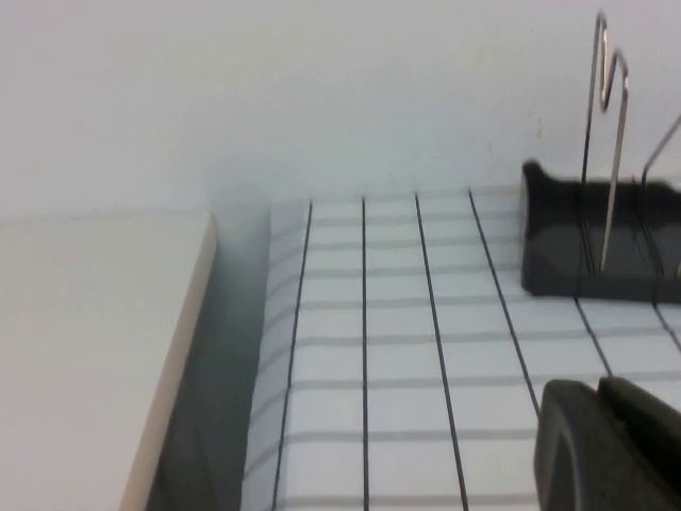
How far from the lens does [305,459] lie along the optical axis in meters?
0.368

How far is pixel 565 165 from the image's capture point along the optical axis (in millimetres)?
609

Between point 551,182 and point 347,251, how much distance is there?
0.634ft

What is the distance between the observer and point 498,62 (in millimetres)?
555

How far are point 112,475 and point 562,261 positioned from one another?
368mm

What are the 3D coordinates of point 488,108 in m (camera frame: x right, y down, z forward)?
(0.136, -0.140, 0.578)

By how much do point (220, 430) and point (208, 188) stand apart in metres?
0.326

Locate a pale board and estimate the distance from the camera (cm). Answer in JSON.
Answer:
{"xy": [85, 350], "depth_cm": 45.3}

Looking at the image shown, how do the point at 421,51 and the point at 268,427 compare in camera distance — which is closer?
the point at 268,427

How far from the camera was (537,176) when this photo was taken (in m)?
0.568

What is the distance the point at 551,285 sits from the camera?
0.465m

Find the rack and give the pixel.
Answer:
(552, 250)

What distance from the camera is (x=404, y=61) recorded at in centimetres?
55.4

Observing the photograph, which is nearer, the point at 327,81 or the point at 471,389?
the point at 471,389

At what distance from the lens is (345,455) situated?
368 millimetres

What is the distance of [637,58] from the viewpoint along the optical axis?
55.3 cm

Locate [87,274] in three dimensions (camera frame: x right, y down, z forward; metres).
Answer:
(-0.208, 0.008, 0.540)

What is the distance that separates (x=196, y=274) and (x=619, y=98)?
40.0 centimetres

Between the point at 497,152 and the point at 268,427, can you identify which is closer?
the point at 268,427
